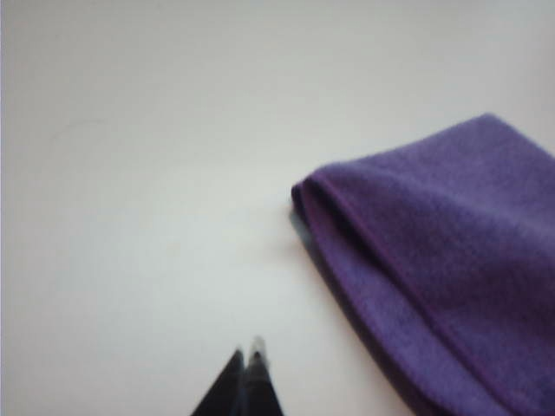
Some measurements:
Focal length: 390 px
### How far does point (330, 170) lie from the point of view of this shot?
6.9 in

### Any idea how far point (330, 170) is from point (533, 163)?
4.8 in

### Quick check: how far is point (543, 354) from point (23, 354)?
7.8 in

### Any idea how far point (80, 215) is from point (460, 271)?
6.8 in

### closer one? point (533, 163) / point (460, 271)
point (460, 271)

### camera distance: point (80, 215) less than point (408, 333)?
no

